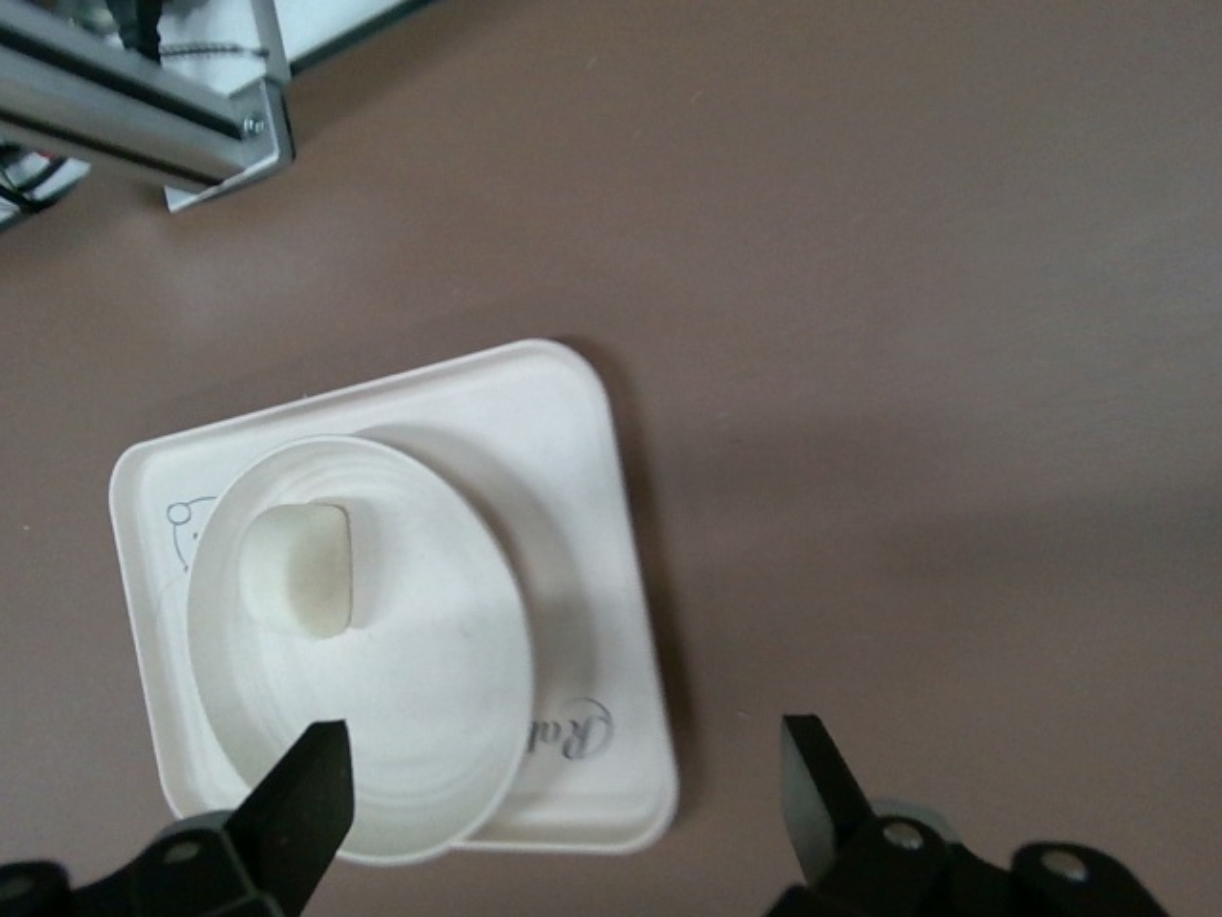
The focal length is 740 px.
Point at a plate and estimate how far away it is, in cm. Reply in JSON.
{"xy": [430, 677], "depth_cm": 34.5}
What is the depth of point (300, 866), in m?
0.124
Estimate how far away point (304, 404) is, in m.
0.356
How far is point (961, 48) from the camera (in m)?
0.248
